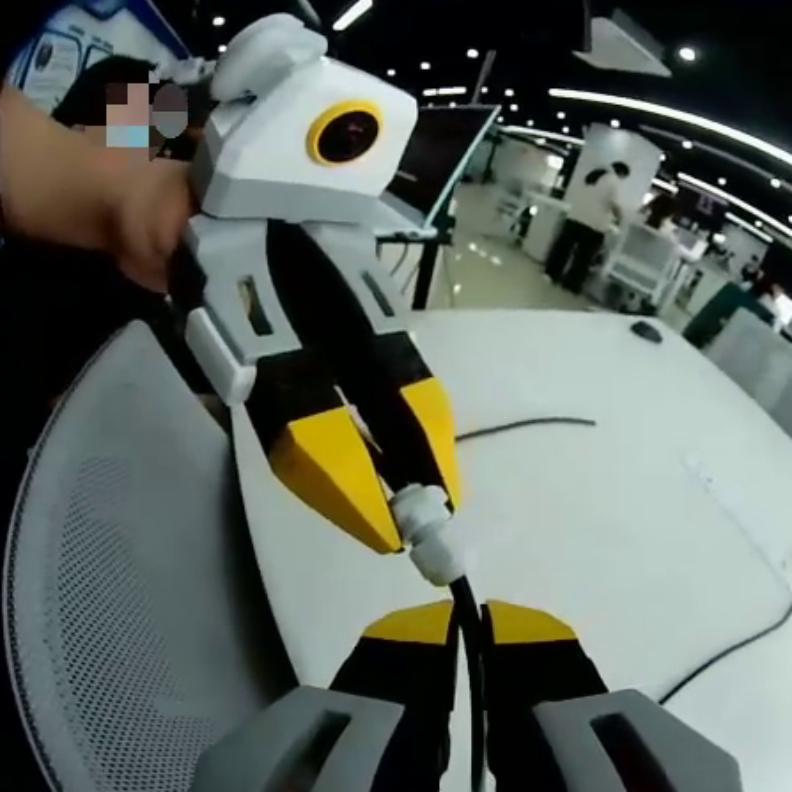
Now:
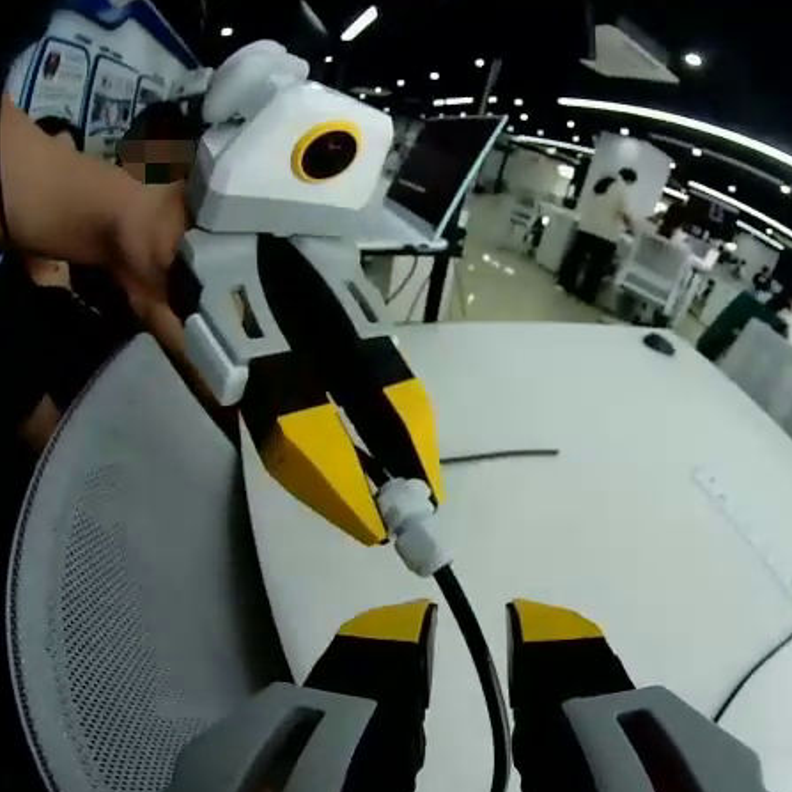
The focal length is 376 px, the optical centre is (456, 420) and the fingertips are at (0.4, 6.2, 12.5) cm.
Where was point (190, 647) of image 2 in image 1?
[187, 641]
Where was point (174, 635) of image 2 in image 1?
[171, 629]
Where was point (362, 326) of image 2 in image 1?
[378, 321]
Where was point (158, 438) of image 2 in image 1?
[152, 428]
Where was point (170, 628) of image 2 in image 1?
[167, 621]
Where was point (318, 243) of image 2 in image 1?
[332, 230]
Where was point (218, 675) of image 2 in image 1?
[218, 672]
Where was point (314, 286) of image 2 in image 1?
[328, 277]
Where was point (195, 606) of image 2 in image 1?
[191, 600]
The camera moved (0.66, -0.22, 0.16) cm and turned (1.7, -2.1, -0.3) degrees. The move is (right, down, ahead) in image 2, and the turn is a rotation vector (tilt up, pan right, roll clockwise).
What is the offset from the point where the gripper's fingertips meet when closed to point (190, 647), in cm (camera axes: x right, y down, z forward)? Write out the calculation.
Match in image 1: (187, 641)
Lens distortion: too large to triangulate
Estimated depth ≈ 16.9 cm
Right of the camera ≈ -17.9 cm
Down from the camera ≈ 15.2 cm
Offset = (right, down, depth) - fingertips = (-17.9, 15.2, 16.9) - (0.4, 6.2, 12.5) = (-18.3, 9.0, 4.4) cm
Between the fingers? no
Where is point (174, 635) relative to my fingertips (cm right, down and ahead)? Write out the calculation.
Match in image 1: (171, 629)
Lens distortion: too large to triangulate
Estimated depth ≈ 16.2 cm
Right of the camera ≈ -18.4 cm
Down from the camera ≈ 14.0 cm
Offset = (right, down, depth) - fingertips = (-18.4, 14.0, 16.2) - (0.4, 6.2, 12.5) = (-18.8, 7.8, 3.7) cm
Between the fingers? no
